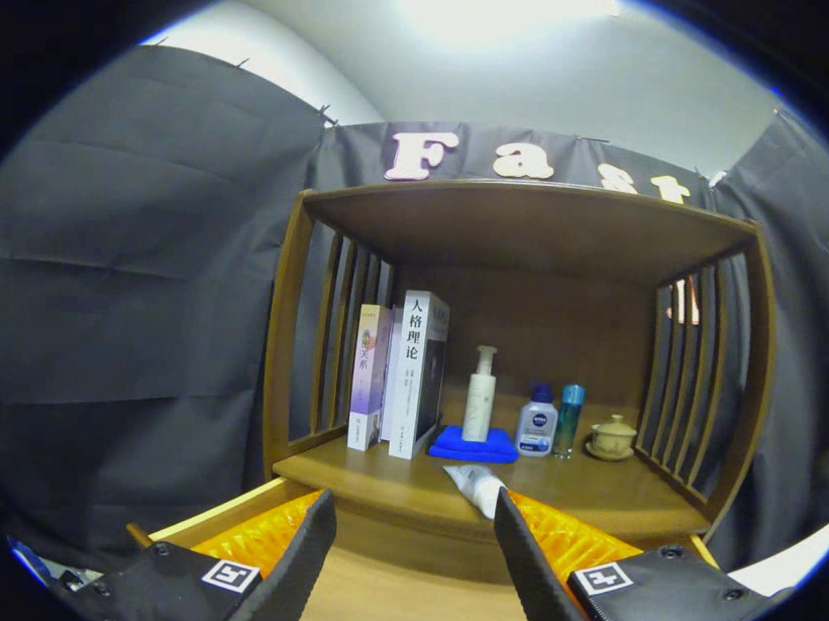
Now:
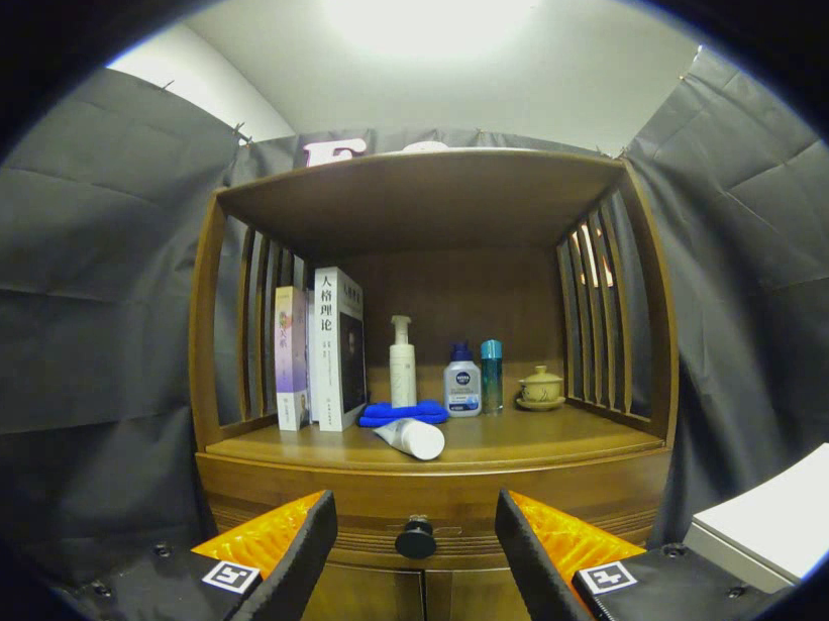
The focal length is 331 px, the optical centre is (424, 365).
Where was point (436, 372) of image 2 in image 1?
[513, 403]
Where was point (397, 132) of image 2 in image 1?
[491, 129]
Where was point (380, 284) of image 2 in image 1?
[468, 298]
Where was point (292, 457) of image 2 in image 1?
[358, 493]
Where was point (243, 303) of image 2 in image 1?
[326, 310]
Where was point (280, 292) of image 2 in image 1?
[366, 308]
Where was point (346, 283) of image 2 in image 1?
[437, 306]
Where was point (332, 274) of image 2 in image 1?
[424, 298]
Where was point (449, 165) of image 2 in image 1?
[569, 199]
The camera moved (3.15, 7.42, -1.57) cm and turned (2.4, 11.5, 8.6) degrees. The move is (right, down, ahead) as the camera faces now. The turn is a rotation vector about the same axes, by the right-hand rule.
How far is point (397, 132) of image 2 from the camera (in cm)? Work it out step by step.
In image 1: (491, 129)
Lens distortion: too large to triangulate
Depth by eye ≈ 114.8 cm
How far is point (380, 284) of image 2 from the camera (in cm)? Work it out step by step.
In image 1: (468, 298)
Lens distortion: too large to triangulate
Depth by eye ≈ 65.8 cm
